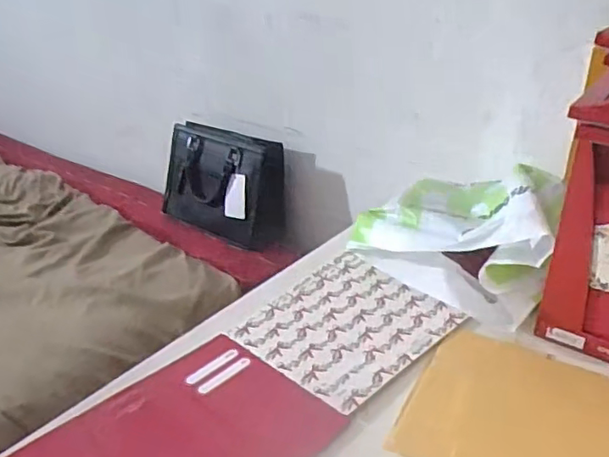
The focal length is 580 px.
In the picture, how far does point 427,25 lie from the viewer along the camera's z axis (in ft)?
2.95

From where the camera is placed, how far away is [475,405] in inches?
21.54

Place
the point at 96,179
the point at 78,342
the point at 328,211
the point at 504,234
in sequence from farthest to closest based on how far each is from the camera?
the point at 96,179 → the point at 328,211 → the point at 78,342 → the point at 504,234

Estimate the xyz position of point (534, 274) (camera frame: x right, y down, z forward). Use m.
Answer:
(0.246, 0.049, 0.629)

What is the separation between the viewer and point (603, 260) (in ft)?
1.86

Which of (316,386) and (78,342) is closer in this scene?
(316,386)

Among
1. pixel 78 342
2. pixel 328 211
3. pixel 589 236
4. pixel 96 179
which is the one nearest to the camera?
pixel 589 236

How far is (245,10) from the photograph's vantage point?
1.07 meters

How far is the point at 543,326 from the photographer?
2.080 ft

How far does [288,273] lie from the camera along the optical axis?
2.501ft

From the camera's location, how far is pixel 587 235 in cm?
56.0

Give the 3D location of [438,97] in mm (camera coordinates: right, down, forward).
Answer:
(210, -207, 925)

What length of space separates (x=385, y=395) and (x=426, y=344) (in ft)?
0.29

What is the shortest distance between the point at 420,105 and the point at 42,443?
725mm

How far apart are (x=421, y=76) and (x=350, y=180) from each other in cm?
24.1

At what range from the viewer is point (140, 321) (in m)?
0.86

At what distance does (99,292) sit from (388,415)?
53.8cm

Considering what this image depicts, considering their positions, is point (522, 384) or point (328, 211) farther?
point (328, 211)

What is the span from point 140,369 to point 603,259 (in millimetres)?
477

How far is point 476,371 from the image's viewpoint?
1.907 ft

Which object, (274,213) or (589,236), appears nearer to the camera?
(589,236)

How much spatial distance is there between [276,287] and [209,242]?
0.41 metres

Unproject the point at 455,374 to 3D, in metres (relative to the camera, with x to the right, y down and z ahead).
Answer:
(0.150, 0.146, 0.581)
